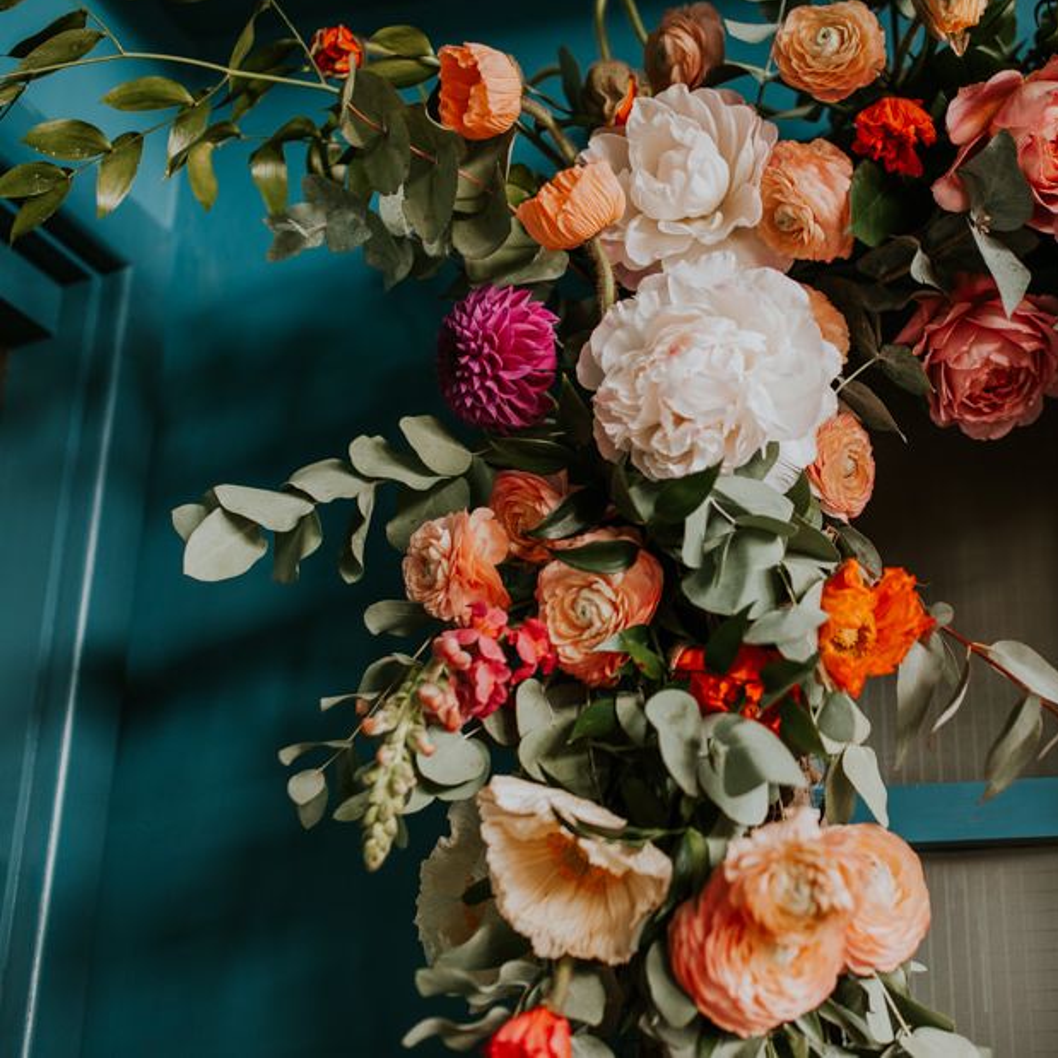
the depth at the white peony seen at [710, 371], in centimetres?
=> approx. 118.3 centimetres
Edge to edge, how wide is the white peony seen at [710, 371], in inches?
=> approx. 5.1 inches
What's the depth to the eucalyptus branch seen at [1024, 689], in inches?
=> approx. 48.2 inches
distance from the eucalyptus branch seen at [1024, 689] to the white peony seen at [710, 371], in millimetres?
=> approx. 237 millimetres
